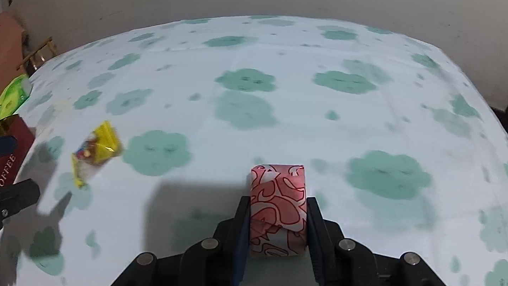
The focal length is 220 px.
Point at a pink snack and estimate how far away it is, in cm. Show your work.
Pixel: (278, 201)
Endpoints: (278, 164), (278, 256)
Span in pixels = 256 − 164 = 92 px
Physical span ≈ 4.8 cm
Distance from the camera = focal length × physical span / span in pixels = 220 × 4.8 / 92 = 11.5 cm
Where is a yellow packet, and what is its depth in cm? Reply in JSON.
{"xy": [101, 145], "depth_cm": 14.0}
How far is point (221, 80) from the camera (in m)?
0.225
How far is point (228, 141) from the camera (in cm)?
17.0
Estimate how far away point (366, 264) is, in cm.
6.3
